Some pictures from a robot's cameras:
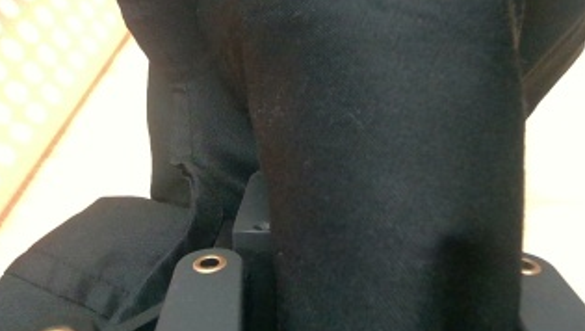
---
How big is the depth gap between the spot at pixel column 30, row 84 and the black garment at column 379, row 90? About 170 mm
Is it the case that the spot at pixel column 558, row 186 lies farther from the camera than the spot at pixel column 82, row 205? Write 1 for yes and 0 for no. 0
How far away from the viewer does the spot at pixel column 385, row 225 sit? About 57 mm
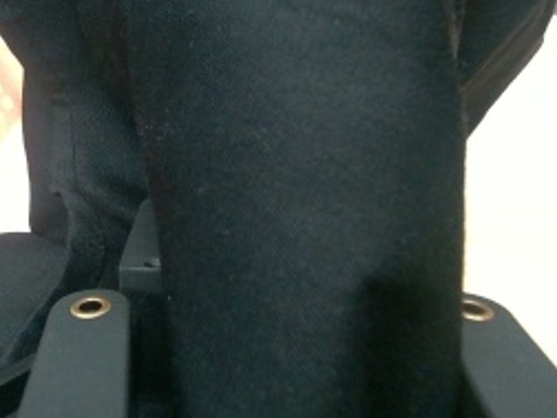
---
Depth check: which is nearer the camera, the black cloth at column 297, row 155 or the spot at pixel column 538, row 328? The black cloth at column 297, row 155
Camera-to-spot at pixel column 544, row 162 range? About 284 mm
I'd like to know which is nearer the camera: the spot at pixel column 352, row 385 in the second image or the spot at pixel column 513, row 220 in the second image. The spot at pixel column 352, row 385 in the second image
